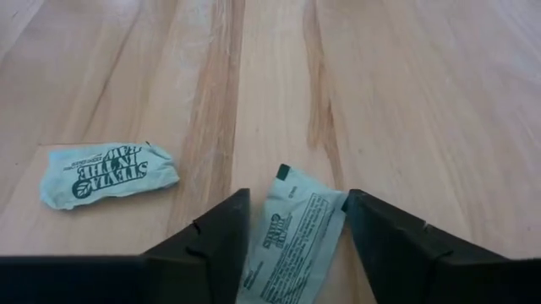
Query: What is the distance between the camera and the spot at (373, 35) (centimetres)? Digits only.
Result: 13.9
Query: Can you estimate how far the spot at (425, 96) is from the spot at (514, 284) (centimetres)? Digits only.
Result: 9.8
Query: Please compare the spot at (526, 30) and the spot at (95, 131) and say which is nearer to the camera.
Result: spot at (95, 131)
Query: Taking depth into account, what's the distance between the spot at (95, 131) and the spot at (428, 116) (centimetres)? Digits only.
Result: 13.5
